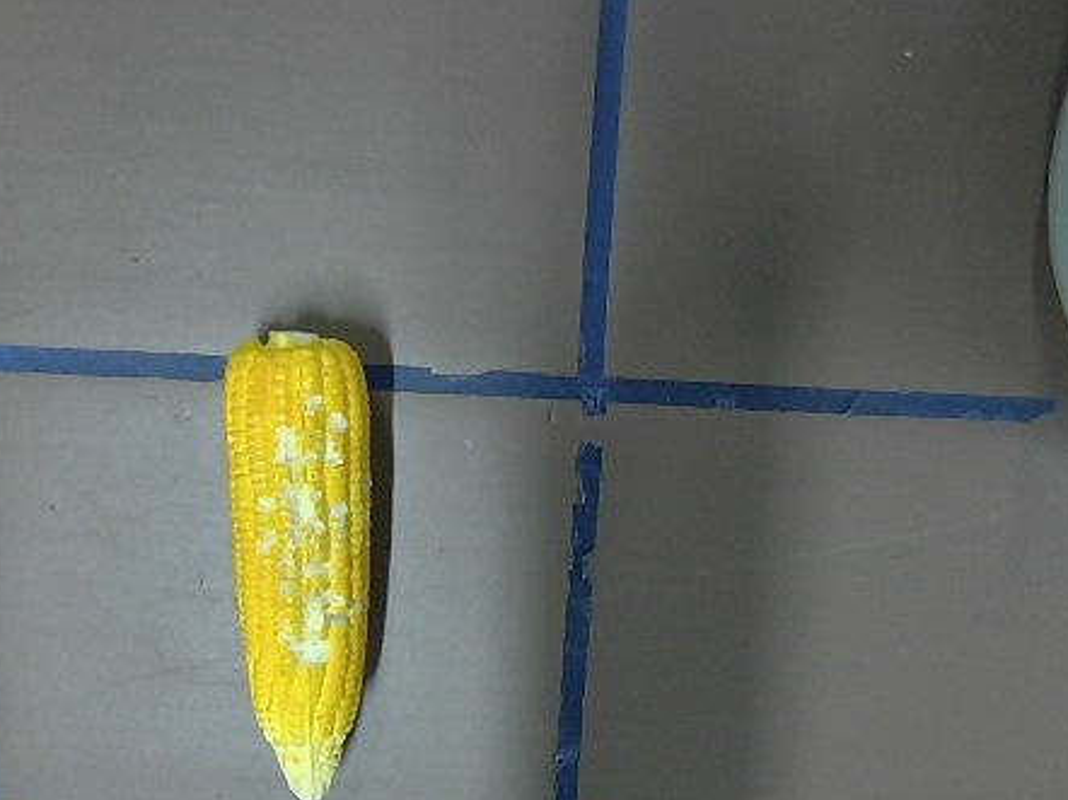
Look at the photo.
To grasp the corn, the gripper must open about 46 mm.
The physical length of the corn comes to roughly 178 mm.
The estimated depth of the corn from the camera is 383 mm.
